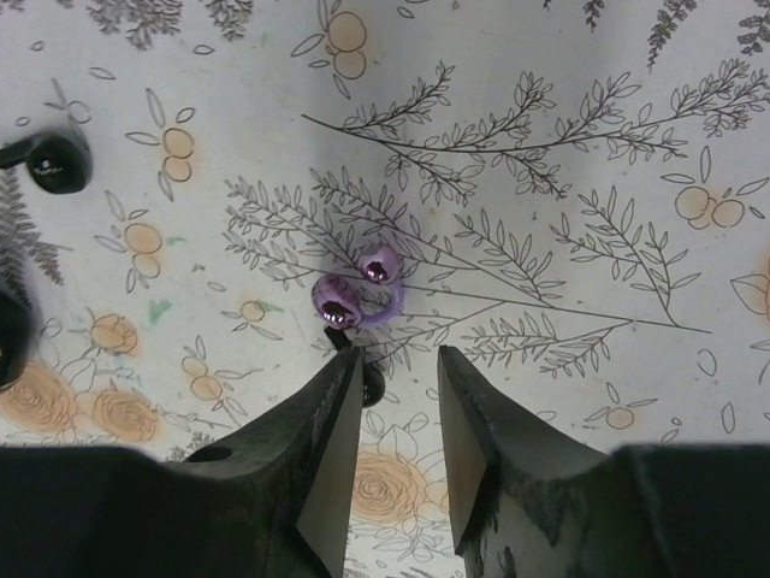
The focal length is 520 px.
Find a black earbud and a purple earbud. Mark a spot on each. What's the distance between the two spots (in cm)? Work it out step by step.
Black earbud: pixel (54, 157), depth ≈ 15.3 cm
Purple earbud: pixel (335, 298), depth ≈ 16.4 cm
Offset in the image plane ≈ 9.2 cm
Depth offset = 16.4 - 15.3 = 1.1 cm
Distance = sqrt(offset in the image plane^2 + depth offset^2) = sqrt(9.2^2 + 1.1^2) = 9.3 cm
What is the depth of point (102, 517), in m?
0.031
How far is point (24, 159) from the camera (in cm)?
16.0
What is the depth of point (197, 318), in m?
0.184
